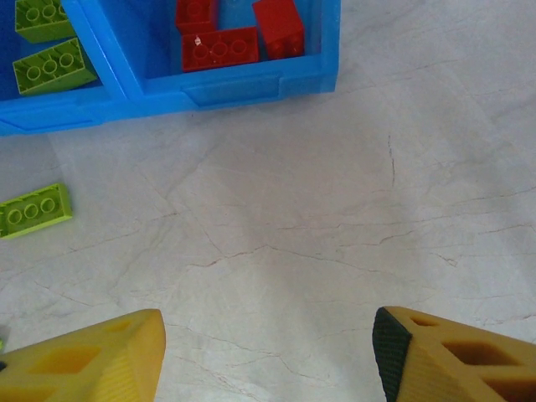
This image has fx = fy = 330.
1. If the picture were mirrored top-to-bottom, would the green brick at (62,67) then sit nearer the top edge than the lime green lego at (42,208)?
no
2. Suppose the photo is turned upside down. Does the green brick at (62,67) end up nearer the bottom than the lime green lego at (42,208)?
yes
3. To get the blue tray at (129,37) out of the picture by the longest sideways route, do I slide it left or right?
right
4. Which side of the image is free of the blue tray at (129,37), right or left?
right
